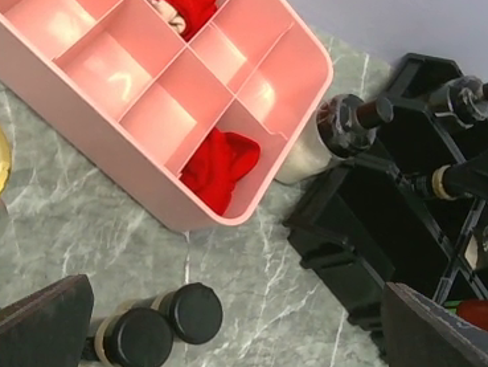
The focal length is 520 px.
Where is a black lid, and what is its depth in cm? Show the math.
Pixel: (139, 345)
Endpoints: (111, 325), (170, 354)
Size in the image = √((170 − 111)² + (354 − 325)²) = 66 px
True size ≈ 4.2 cm
Distance = focal length × true size / size in the image = 520 × 4.2 / 66 = 33.1 cm
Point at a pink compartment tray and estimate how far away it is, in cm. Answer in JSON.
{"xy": [80, 47], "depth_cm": 41.2}
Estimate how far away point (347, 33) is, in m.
0.672
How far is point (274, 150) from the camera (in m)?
0.469
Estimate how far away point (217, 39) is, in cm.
54.1
